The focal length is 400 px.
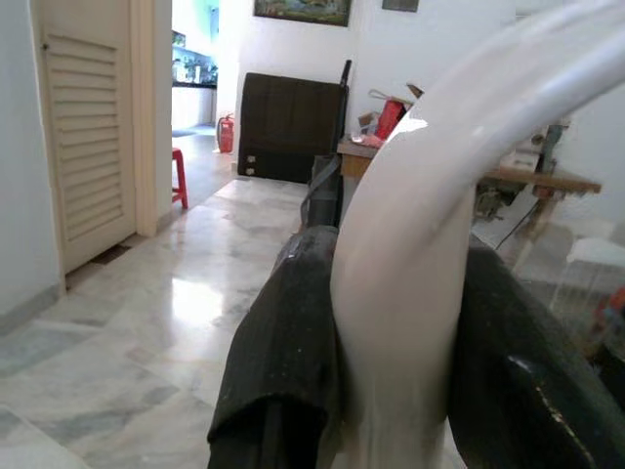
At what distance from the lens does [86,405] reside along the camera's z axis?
3.222 feet

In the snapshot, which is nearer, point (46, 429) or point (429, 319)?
point (429, 319)

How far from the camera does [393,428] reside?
0.219 ft

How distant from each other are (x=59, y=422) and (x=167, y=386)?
0.250 m

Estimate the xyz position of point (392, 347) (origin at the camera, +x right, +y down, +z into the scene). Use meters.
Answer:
(0.012, 0.018, 0.060)

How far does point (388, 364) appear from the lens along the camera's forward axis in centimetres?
6.2

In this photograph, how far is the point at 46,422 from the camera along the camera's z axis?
3.038ft

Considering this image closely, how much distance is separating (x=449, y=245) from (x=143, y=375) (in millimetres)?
1228

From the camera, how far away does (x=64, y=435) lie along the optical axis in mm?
905

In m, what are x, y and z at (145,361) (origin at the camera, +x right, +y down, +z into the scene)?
(-0.495, 0.397, 1.153)

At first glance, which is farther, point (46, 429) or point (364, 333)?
point (46, 429)

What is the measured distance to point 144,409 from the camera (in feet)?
3.242

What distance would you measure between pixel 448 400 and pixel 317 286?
0.097 ft

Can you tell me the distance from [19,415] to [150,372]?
0.299 meters

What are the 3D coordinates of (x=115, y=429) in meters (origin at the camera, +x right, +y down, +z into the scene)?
(-0.472, 0.484, 0.931)

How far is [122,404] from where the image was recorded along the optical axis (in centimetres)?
99.8

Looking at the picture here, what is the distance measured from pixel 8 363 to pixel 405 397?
136.4 centimetres

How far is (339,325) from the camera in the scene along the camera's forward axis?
0.204 ft

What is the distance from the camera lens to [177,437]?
93.2cm

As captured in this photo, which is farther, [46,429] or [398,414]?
[46,429]
